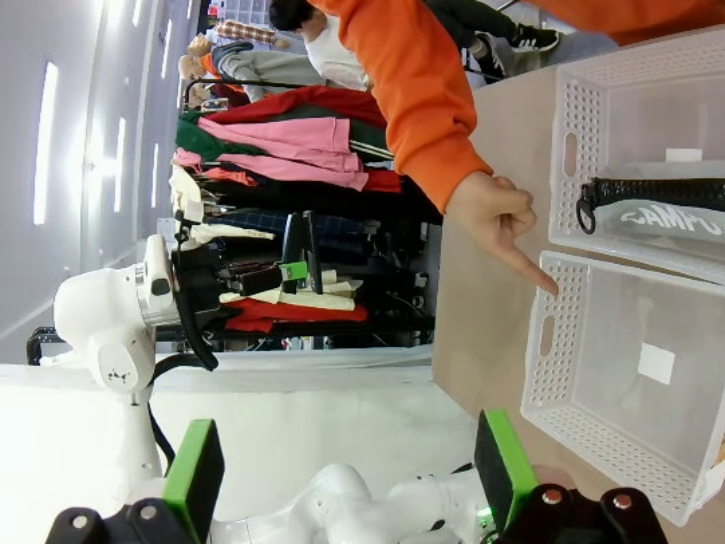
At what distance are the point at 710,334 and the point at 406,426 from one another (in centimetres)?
176.2

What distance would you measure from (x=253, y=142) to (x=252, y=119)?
0.11 m

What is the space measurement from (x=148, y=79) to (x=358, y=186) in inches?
155.15

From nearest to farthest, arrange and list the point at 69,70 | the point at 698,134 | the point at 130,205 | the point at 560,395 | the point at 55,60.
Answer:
the point at 698,134 → the point at 560,395 → the point at 55,60 → the point at 69,70 → the point at 130,205

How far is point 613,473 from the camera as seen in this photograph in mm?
424

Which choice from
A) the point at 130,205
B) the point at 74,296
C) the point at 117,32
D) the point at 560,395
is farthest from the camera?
the point at 130,205

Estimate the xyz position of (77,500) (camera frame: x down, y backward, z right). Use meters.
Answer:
(0.956, -1.634, -1.190)

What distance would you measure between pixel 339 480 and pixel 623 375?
596 millimetres

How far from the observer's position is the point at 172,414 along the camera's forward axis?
5.714 ft

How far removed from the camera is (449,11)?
1.76 metres

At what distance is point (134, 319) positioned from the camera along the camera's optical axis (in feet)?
1.88

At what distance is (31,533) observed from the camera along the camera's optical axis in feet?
5.12

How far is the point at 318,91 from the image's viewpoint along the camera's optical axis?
1848 millimetres

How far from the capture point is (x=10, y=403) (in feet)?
5.09

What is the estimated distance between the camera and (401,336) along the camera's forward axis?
2.80 meters

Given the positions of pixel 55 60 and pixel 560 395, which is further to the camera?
pixel 55 60

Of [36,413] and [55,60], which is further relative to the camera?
[55,60]

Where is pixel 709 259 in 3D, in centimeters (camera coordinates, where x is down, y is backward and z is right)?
(-1.5, -39.2, 34.0)

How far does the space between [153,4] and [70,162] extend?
224.9cm

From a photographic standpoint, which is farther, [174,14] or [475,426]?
[174,14]

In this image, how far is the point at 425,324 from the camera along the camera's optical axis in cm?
241.8

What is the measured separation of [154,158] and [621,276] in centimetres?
547.2

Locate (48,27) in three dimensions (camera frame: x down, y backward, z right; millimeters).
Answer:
(-1656, -2473, -2065)
